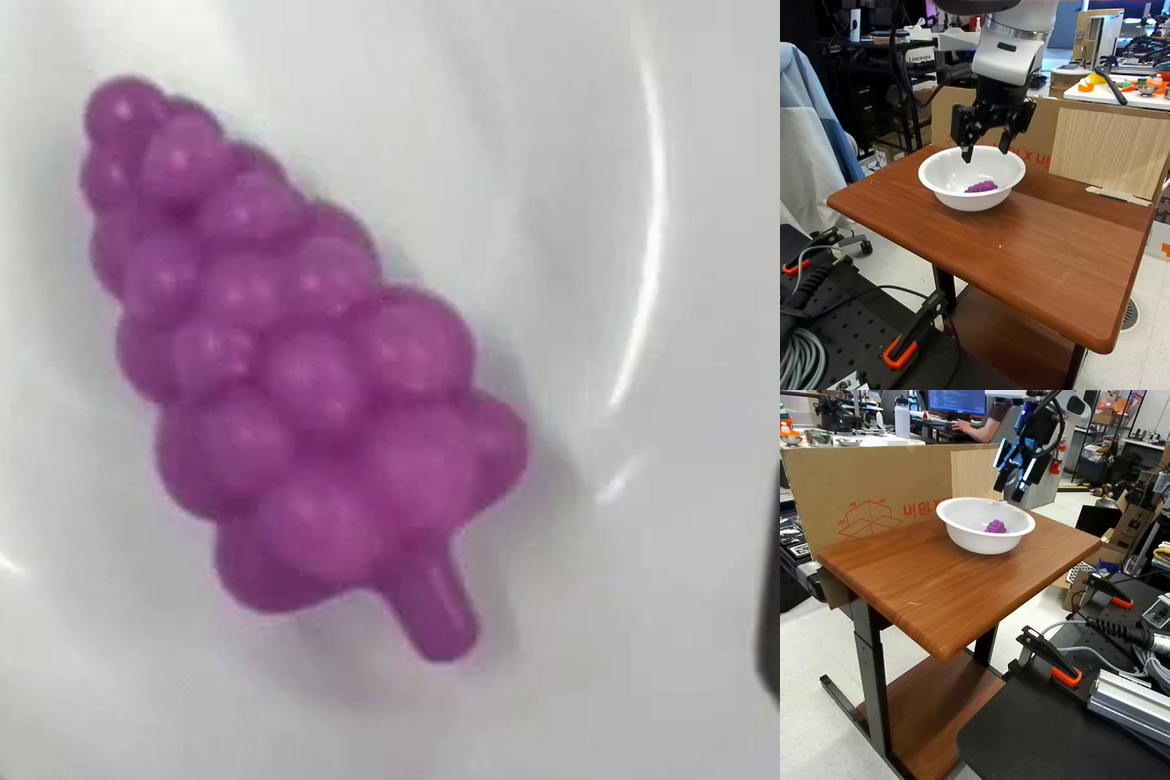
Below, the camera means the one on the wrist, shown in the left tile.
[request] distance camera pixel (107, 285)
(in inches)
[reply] 10.2 in
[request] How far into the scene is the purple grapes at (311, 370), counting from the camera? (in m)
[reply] 0.239 m
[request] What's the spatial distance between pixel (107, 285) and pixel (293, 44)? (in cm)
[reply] 4.3 cm
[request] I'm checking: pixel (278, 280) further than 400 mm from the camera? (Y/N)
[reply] N
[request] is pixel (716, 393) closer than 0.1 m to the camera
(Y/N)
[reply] N
